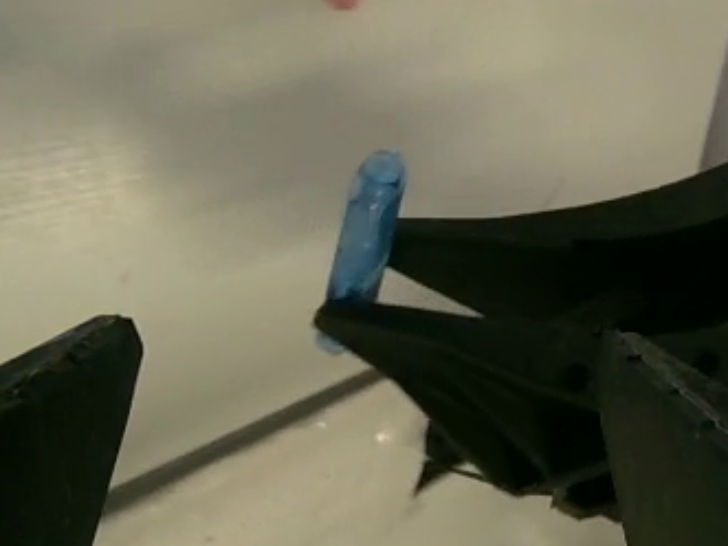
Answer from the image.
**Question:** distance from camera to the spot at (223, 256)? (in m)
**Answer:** 0.409m

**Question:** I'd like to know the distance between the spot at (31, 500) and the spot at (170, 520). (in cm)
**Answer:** 35.1cm

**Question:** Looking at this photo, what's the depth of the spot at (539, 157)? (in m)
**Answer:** 0.564m

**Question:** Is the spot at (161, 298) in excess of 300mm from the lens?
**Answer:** yes

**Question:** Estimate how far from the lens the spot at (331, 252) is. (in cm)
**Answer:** 45.9cm

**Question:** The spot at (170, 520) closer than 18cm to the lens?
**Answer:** no

